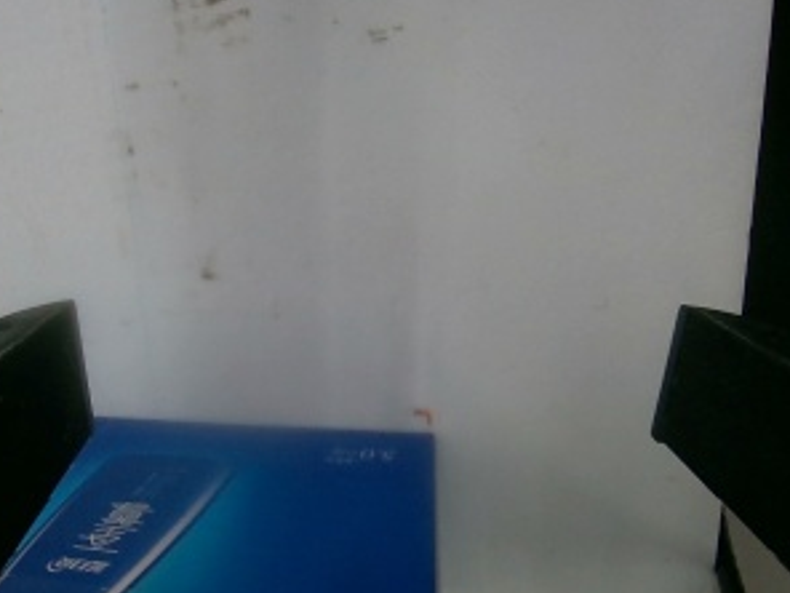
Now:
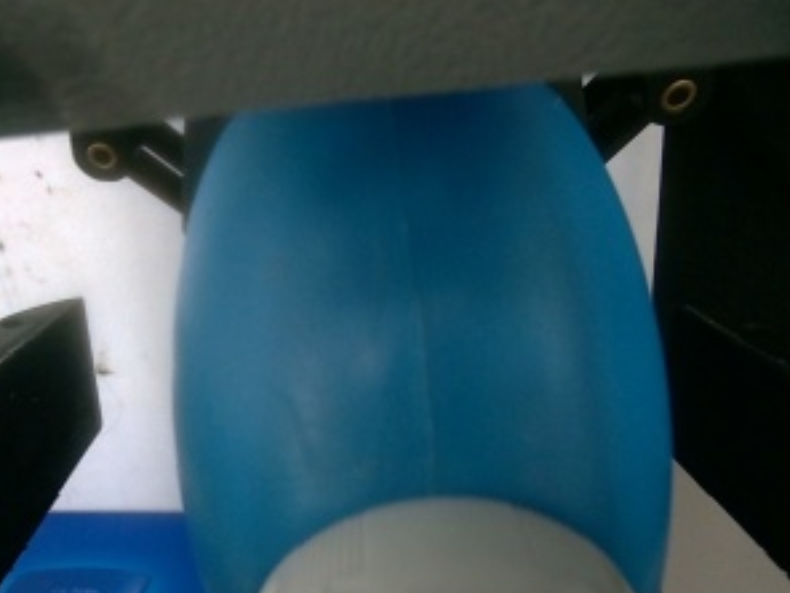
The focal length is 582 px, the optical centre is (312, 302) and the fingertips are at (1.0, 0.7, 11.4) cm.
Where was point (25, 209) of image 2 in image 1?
[158, 116]
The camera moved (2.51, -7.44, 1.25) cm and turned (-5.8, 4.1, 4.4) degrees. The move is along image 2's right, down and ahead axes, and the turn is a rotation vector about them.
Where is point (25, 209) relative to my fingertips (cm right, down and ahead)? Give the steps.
Match in image 1: (158, 116)
Lens distortion: small
Without the rotation = (158, 116) rotated by (5.8, -4.1, -4.4) degrees = (88, 58)
Shift in y = 58 - 209 = -151 px
Pixels from centre = 58 - 302 = -244 px
Depth = (focal length * move down - pixels from centre * move ahead) / shift = (582 * (-7.44) - (-244) * 1.25) / (-151) = (-4330.08 - (-305)) / (-151) = -4025.08 / (-151) = 26.7 cm
Right of the camera: about -13.3 cm
Down from the camera: about -4.3 cm
Offset = (right, down, depth) - fingertips = (-13.3, -4.3, 26.7) - (1.0, 0.7, 11.4) = (-14.3, -5.0, 15.3) cm
Between the fingers? no
